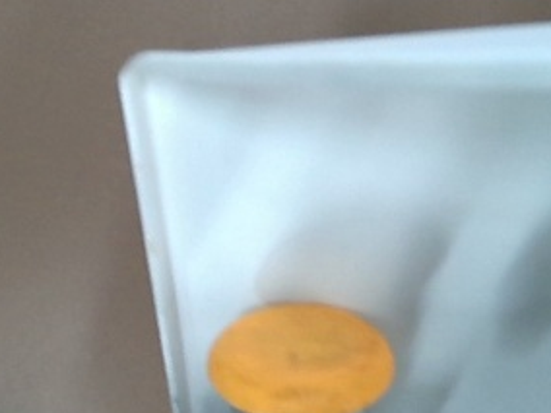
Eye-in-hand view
For this image, is the camera closer to the spot at (466,351) or not, when compared with the spot at (478,109)? Reply YES or NO.
Answer: NO
Distance of the spot at (101,31) relative to the spot at (466,351) (cm)? Leave out the unit.
Answer: 26.4
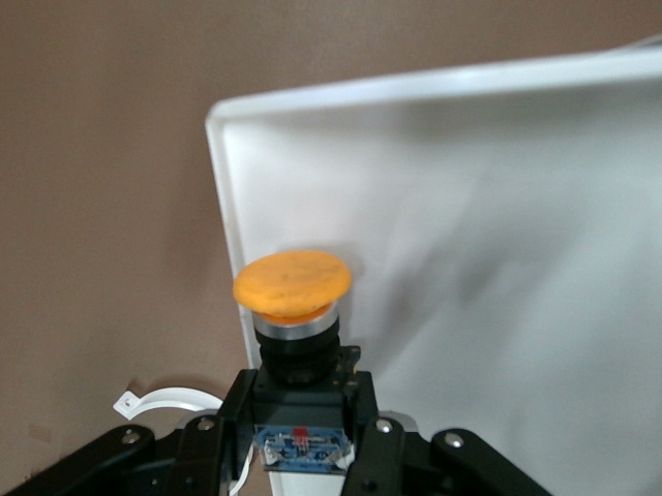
For this image, is the camera closer to the spot at (190,34) or not, when compared with the spot at (404,122)? Reply YES or NO.
Answer: NO
Distance of the spot at (47,53) relative to the spot at (101,137) (cm)? Leave out the unit.
Answer: 7.8
